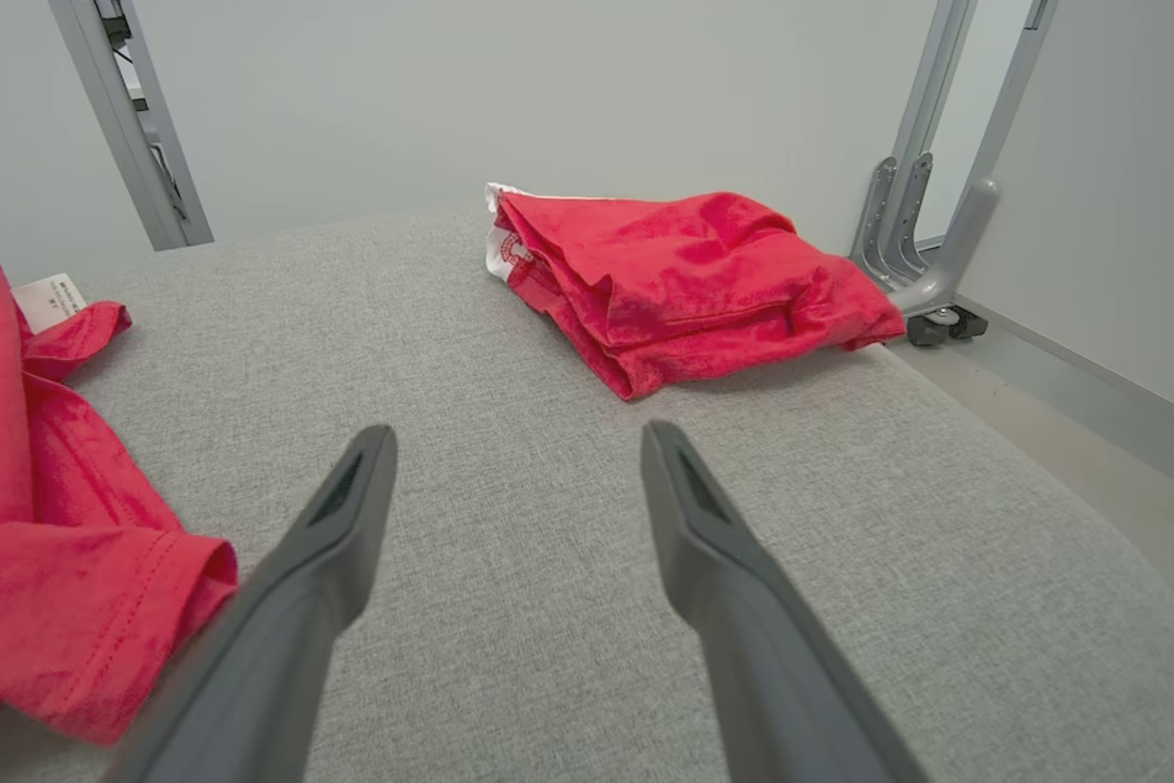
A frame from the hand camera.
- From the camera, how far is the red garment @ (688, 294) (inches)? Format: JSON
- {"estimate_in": 10.7}
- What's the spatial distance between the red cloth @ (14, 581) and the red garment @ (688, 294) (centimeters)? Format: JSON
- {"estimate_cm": 25.8}
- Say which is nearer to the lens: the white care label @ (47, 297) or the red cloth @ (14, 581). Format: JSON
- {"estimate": "red cloth"}
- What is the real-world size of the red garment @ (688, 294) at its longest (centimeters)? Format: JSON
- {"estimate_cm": 18.6}
